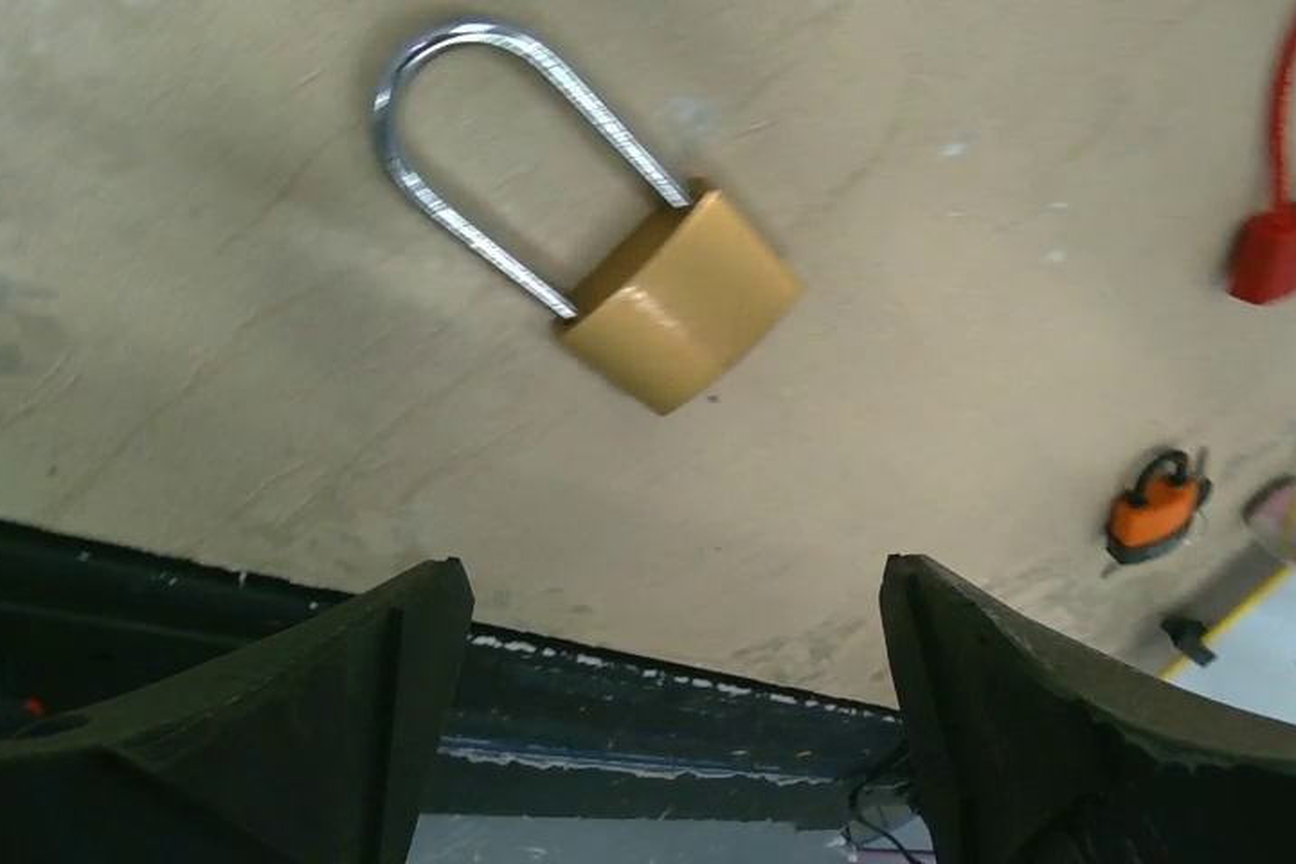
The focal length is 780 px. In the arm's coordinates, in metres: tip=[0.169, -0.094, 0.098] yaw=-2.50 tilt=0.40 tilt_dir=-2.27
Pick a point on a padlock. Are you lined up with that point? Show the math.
Padlock: pixel (688, 292)
Where the gripper would land: (571, 344)
Error right in the picture ~ 0.031 m
Error up in the picture ~ 0.012 m
Picture right, in the arm's axes = (cos(yaw), sin(yaw)) = (cos(-2.50), sin(-2.50)) = (-0.801, -0.598)
Picture up, in the arm's axes = (-sin(yaw), cos(yaw)) = (0.598, -0.801)
Move = error right * picture right + error up * picture up = 0.031 * (-0.801, -0.598) + 0.012 * (0.598, -0.801) = (-0.018, -0.028) m
New position = tip + move = (0.169, -0.094) + (-0.018, -0.028) = (0.151, -0.122) m
Length of the move = sqrt((-0.018)**2 + (-0.028)**2) = 0.033 m
Lined up (within 0.02 m)? 0.033 >= 0.02, so no
